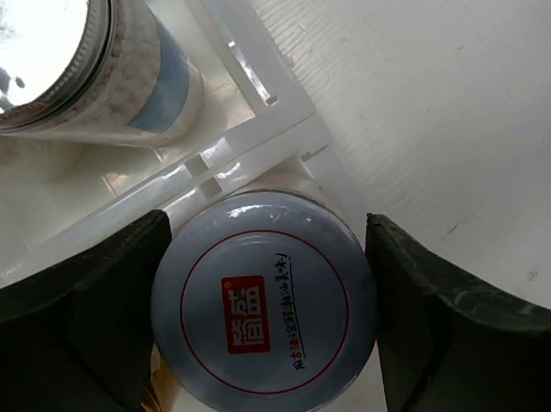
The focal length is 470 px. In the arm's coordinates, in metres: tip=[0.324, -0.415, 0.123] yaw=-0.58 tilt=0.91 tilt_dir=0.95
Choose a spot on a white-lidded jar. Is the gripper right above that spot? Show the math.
White-lidded jar: pixel (265, 310)
Spot straight below the gripper: (267, 223)
Error right in the picture ≈ -0.002 m
Error up in the picture ≈ -0.018 m
Picture right, in the arm's axes = (cos(yaw), sin(yaw)) = (cos(-0.58), sin(-0.58)) = (0.836, -0.548)
Picture up, in the arm's axes = (-sin(yaw), cos(yaw)) = (0.548, 0.836)
Move = error right × picture right + error up × picture up = -0.002 × (0.836, -0.548) + (-0.018) × (0.548, 0.836) = (-0.012, -0.014) m
Goal = tip + move = (0.324, -0.415) + (-0.012, -0.014) = (0.312, -0.429) m
Distance to move = √((-0.012)² + (-0.014)²) = 0.018 m
Lined up (within 0.02 m)? 0.018 < 0.02, so yes
